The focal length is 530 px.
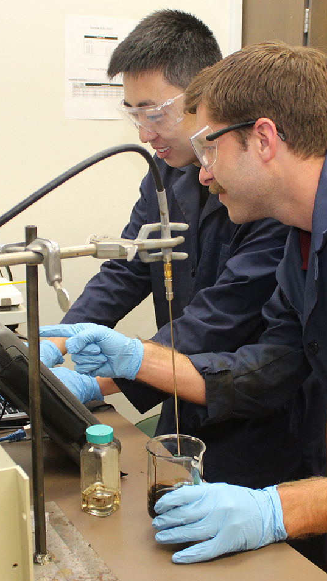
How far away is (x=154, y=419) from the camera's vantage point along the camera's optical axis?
82.2 inches

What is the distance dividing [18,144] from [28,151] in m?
0.05

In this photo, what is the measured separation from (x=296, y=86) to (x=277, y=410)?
818 millimetres

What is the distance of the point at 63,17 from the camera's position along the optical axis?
2.21 metres

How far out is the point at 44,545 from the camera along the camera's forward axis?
77 centimetres

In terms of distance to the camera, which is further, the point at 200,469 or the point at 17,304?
the point at 17,304

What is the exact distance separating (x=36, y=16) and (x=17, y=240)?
3.06 ft

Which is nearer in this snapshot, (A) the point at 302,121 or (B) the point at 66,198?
(A) the point at 302,121

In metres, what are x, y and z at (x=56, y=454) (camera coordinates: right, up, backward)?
(-0.22, -0.34, -1.09)

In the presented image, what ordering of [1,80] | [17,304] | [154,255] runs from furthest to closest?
1. [1,80]
2. [17,304]
3. [154,255]

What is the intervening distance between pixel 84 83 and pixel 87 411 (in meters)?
1.73

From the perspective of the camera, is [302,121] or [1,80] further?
[1,80]

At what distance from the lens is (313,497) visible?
960 mm

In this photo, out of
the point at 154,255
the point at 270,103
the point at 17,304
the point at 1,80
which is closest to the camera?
the point at 154,255

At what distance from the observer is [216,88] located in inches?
48.2

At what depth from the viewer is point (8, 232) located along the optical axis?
90.1 inches

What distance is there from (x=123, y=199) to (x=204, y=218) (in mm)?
964

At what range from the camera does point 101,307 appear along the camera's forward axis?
69.2 inches

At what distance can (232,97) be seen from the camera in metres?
1.18

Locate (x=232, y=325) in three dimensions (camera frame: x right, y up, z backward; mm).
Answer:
(185, -94, -1408)

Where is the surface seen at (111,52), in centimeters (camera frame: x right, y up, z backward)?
(-23, 105, -231)

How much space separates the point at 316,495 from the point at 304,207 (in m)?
0.63

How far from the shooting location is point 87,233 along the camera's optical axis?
2.44 metres
